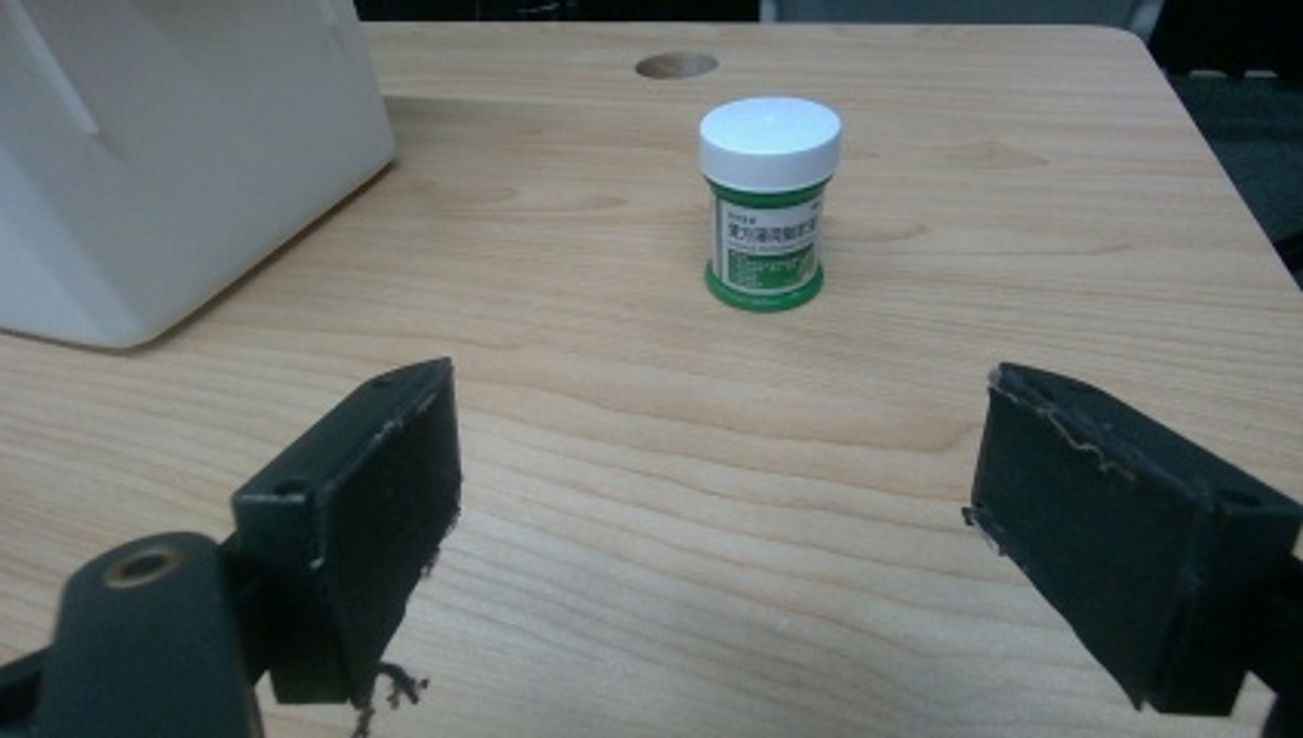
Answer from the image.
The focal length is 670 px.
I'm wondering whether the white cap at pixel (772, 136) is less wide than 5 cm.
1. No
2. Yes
2
